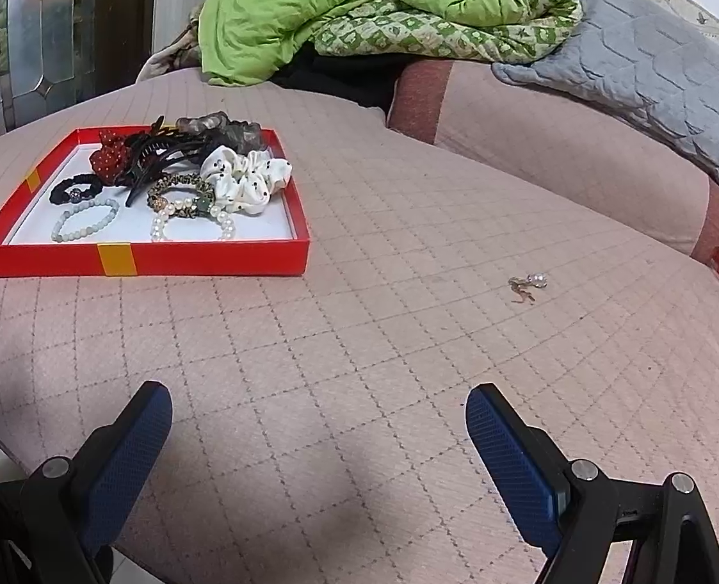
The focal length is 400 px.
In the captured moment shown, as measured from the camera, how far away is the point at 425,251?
371 mm

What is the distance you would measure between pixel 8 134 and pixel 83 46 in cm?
56.8

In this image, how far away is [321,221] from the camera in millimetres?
372

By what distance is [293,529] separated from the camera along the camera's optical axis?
159 millimetres

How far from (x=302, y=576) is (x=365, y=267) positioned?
24.2cm

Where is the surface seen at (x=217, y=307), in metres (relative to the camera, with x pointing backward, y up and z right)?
(-0.251, -0.011, -0.095)

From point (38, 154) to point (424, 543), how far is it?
578 millimetres

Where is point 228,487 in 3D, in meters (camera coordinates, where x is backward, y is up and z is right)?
(-0.167, -0.096, -0.061)

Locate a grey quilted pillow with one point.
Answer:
(646, 71)

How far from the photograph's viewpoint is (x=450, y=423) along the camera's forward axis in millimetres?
222

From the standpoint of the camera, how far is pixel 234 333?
23.8 centimetres

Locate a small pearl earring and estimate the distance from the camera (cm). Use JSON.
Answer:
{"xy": [527, 283], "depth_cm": 37.2}

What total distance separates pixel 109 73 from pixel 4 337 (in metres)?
1.108

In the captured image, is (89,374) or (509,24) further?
(509,24)

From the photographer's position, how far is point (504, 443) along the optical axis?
8.8 cm

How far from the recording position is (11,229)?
24.1cm

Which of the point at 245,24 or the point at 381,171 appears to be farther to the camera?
the point at 245,24

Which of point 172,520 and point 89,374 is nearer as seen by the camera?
point 172,520

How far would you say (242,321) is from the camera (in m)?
0.248
